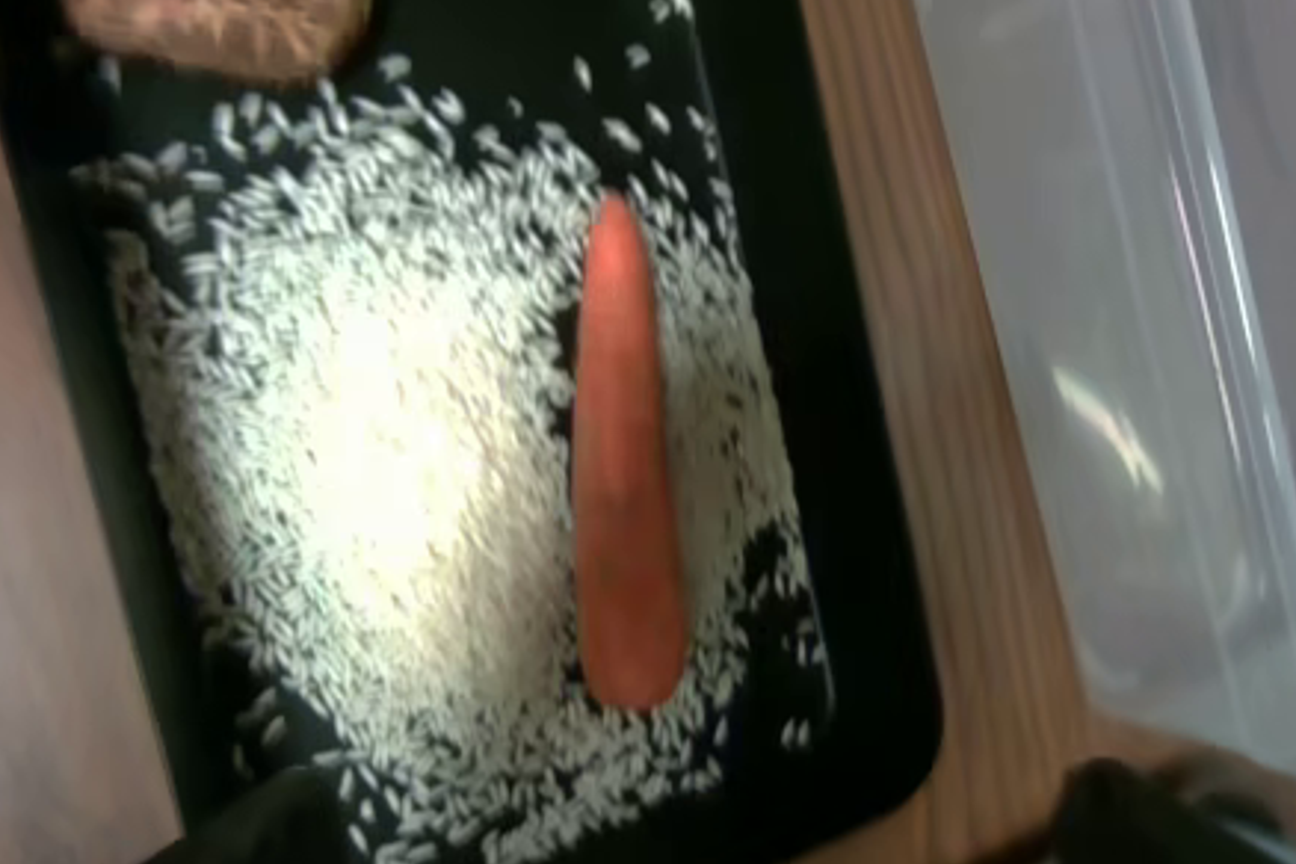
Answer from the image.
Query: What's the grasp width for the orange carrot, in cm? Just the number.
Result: 2.3
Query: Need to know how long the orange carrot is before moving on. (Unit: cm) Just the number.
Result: 13.6
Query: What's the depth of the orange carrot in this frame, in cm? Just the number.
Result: 24.2
